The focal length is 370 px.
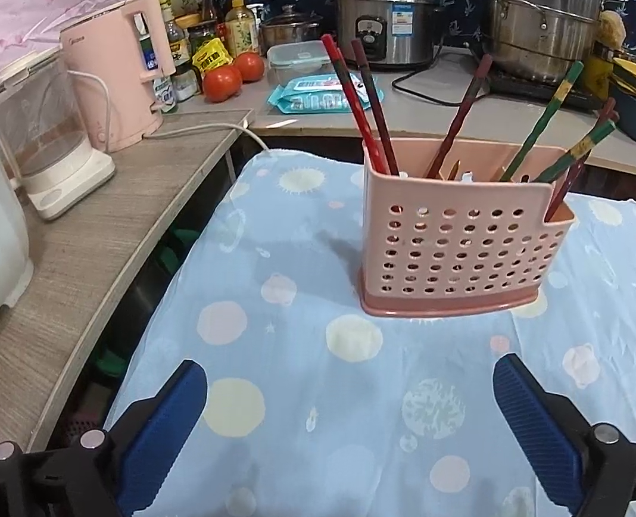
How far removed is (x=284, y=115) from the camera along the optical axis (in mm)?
617

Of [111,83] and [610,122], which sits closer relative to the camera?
[610,122]

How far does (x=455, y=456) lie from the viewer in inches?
9.07

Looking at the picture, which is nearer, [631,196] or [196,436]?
[196,436]

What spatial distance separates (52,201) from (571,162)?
573 mm

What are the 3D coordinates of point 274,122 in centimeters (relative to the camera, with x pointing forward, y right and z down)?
(60.0, -7.7, -23.4)

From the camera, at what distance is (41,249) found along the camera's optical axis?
1.225ft

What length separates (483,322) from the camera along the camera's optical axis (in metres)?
0.31

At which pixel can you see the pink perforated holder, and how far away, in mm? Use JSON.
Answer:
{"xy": [465, 243], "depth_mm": 266}

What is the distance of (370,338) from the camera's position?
309 mm

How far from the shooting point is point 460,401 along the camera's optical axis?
26.1cm

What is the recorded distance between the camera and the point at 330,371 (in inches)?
11.43

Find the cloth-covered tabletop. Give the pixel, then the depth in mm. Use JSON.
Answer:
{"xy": [287, 404], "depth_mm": 273}

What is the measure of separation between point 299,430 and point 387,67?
76.1 centimetres

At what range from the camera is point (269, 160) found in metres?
0.54

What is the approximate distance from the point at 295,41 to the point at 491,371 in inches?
36.32

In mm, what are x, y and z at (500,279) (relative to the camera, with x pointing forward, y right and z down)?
(295, 161, 19)

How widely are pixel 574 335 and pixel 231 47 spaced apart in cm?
98.2

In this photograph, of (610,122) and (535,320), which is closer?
(610,122)
